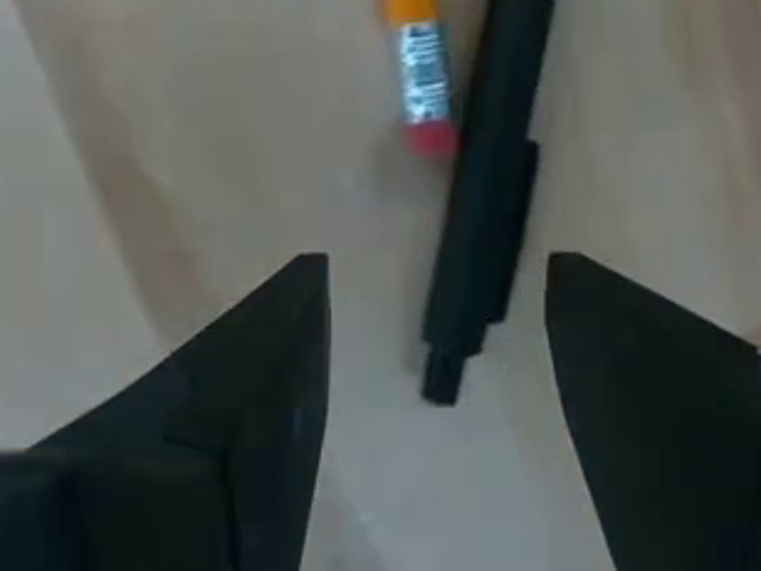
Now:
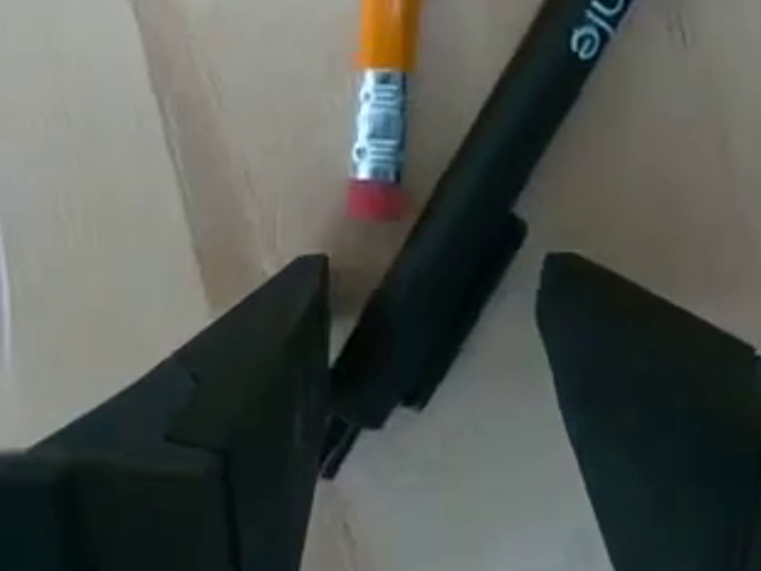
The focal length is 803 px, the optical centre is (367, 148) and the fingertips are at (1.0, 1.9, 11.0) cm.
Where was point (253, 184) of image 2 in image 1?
[140, 92]
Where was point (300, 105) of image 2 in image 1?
[184, 18]
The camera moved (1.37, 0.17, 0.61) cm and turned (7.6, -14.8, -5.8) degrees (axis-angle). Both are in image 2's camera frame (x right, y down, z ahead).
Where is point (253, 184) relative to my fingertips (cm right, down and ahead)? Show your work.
In image 1: (140, 92)
Lens distortion: small
Corrected for the turn = (140, 92) rotated by (-7.6, 14.8, 5.8) degrees = (355, 188)
Parallax in x = 355 − 253 = 102 px
Pixels from centre = 355 − 367 = -12 px
Depth = (focal length × move right − pixels from centre × move ahead) / parallax = (803 × 1.37 − (-12) × 0.61) / 102 = (1100.11 − (-7.32)) / 102 = 1107.43 / 102 = 10.9 cm
Right of the camera = (x − centre x) × depth / focal length = (253 − 367) × 10.9 / 803 = -1.5 cm
Down from the camera = (y − centre y) × depth / focal length = (184 − 148) × 10.9 / 803 = 0.5 cm
From the fingertips = (right, down, depth) − fingertips = (-1.5, 0.5, 10.9) − (1.0, 1.9, 11.0) = (-2.5, -1.4, -0.1) cm
Between the fingers? maybe
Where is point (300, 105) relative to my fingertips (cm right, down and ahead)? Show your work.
In image 1: (184, 18)
Lens distortion: small
Corrected for the turn = (184, 18) rotated by (-7.6, 14.8, 5.8) degrees = (404, 121)
Parallax in x = 404 − 300 = 104 px
Pixels from centre = 404 − 367 = 37 px
Depth = (focal length × move right − pixels from centre × move ahead) / parallax = (803 × 1.37 − 37 × 0.61) / 104 = (1100.11 − 22.57) / 104 = 1077.54 / 104 = 10.4 cm
Right of the camera = (x − centre x) × depth / focal length = (300 − 367) × 10.4 / 803 = -0.9 cm
Down from the camera = (y − centre y) × depth / focal length = (105 − 148) × 10.4 / 803 = -0.6 cm
From the fingertips = (right, down, depth) − fingertips = (-0.9, -0.6, 10.4) − (1.0, 1.9, 11.0) = (-1.9, -2.5, -0.6) cm
Between the fingers? no
